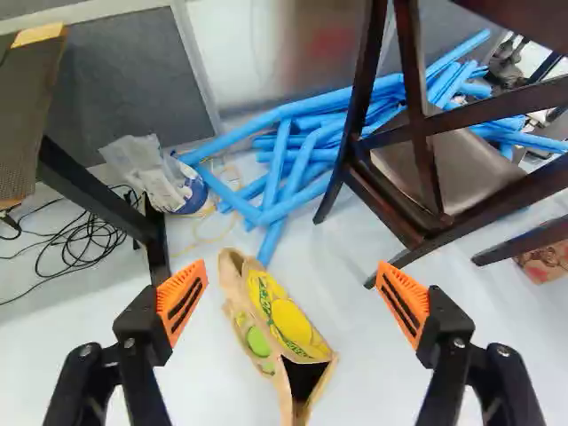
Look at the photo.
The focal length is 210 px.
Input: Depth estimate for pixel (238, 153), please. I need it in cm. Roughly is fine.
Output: 117 cm
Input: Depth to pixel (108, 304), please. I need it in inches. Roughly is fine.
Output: 32 in
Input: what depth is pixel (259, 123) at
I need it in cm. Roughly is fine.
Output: 100 cm
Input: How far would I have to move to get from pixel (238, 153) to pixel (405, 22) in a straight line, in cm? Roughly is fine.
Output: 101 cm
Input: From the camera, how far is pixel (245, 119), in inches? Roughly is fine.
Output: 41 in
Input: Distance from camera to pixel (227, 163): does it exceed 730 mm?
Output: yes
